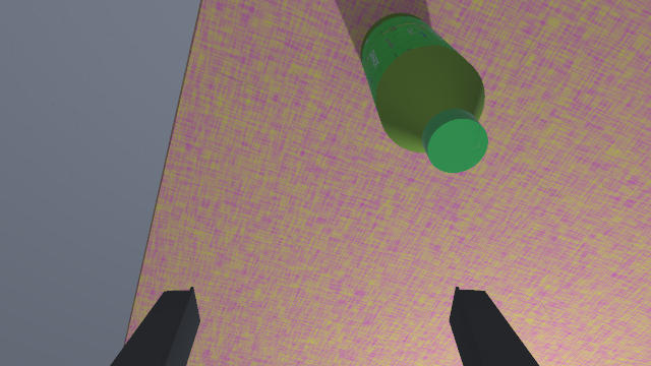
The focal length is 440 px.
Prompt: For the bottle near (425, 93) and pixel (129, 237), whose distance to the camera is larger?
Response: pixel (129, 237)

Prompt: Estimate how far from the lens pixel (122, 231) is. I need it in meters.
Response: 1.460

Prompt: how far away is pixel (296, 223) from the camera in this shot
I need it in meters.
Response: 0.465

Prompt: Let me know the depth of pixel (204, 220). I need it in meters.
Response: 0.460

Prompt: How far is the bottle near (425, 93) away from pixel (13, 204)? I need it in meters.
Response: 1.572

Prompt: What's nearer the camera in this picture, pixel (13, 204) or pixel (199, 82)?
Response: pixel (199, 82)

Prompt: depth of pixel (526, 171)
I need it in meters.
Response: 0.438

